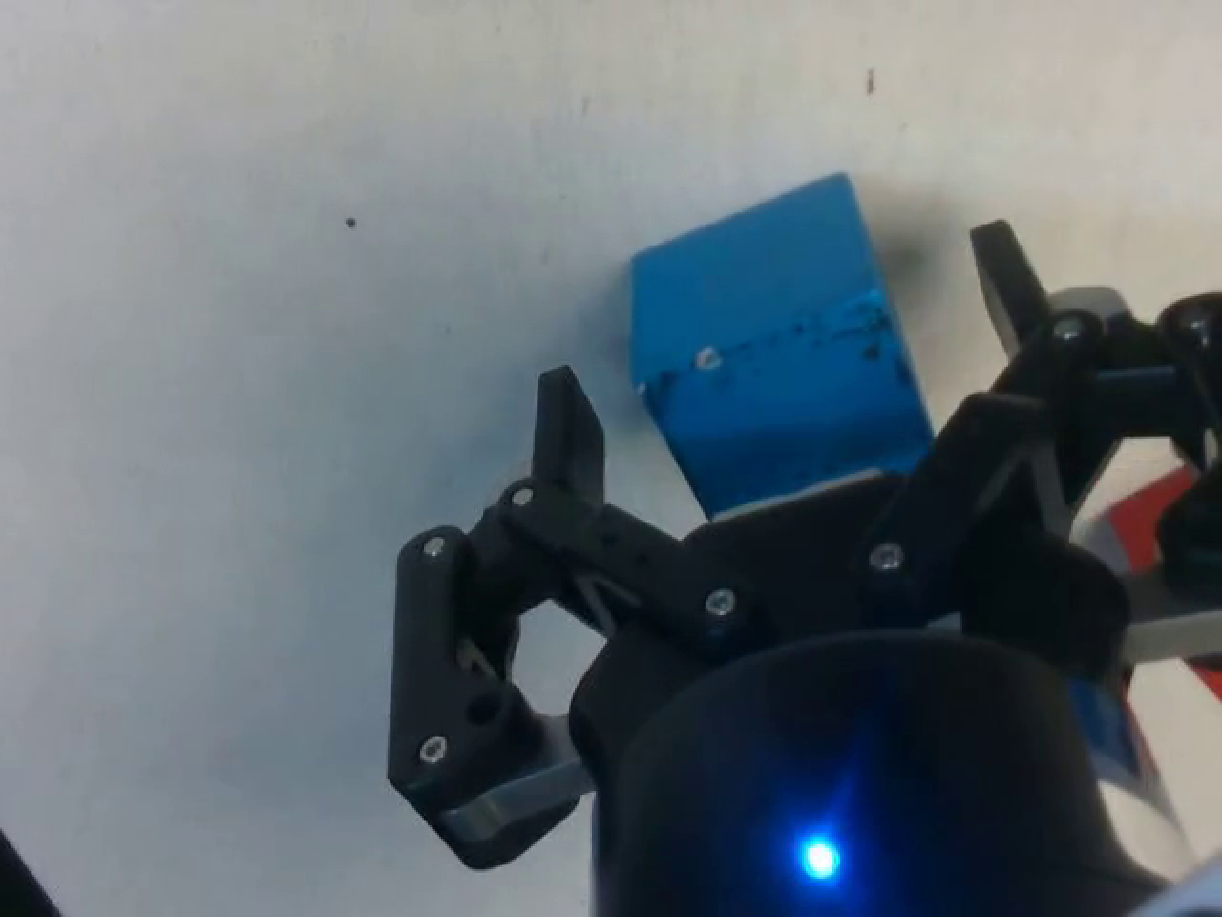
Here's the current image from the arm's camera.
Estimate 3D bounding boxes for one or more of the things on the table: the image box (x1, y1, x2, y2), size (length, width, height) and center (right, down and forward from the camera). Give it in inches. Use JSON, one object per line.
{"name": "blue cube", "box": [632, 174, 932, 516], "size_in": [2.0, 1.6, 2.0], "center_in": [1.3, -1.0, 9.8]}

